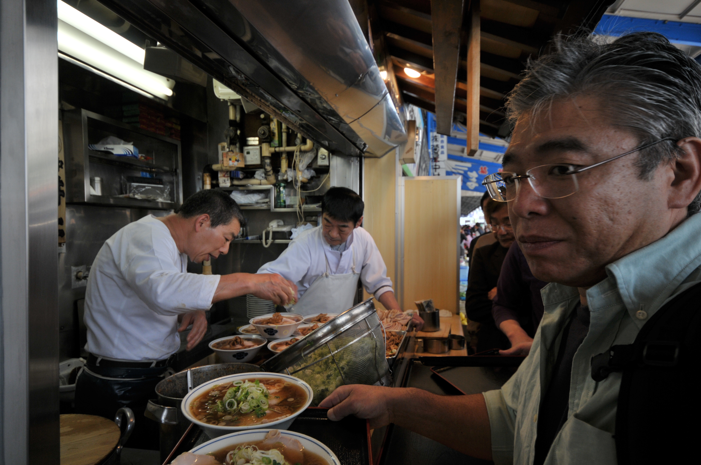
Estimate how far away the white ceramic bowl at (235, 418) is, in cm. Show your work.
Edge pixels: (181, 410), (313, 395)
Real span ≈ 36.3 cm
Apparent span = √((313 − 181)² + (410 − 395)²) = 133 px
Focal length ≈ 370 px
Distance from the camera = focal length × real span ÷ apparent span = 370 × 36.3 ÷ 133 = 101.0 cm
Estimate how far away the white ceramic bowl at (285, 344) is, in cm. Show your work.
Edge pixels: (268, 344), (303, 336)
Real span ≈ 20.1 cm
Apparent span = √((303 − 268)² + (344 − 336)²) = 36 px
Distance from the camera = focal length × real span ÷ apparent span = 370 × 20.1 ÷ 36 = 206.6 cm
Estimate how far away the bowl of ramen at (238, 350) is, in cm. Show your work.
Edge pixels: (209, 344), (265, 344)
Real span ≈ 29.7 cm
Apparent span = 265 − 209 = 56 px
Distance from the camera = focal length × real span ÷ apparent span = 370 × 29.7 ÷ 56 = 196.2 cm
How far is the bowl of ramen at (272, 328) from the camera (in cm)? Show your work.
Edge pixels: (252, 326), (303, 318)
Real span ≈ 29.2 cm
Apparent span = √((303 − 252)² + (326 − 318)²) = 52 px
Distance from the camera = focal length × real span ÷ apparent span = 370 × 29.2 ÷ 52 = 207.8 cm
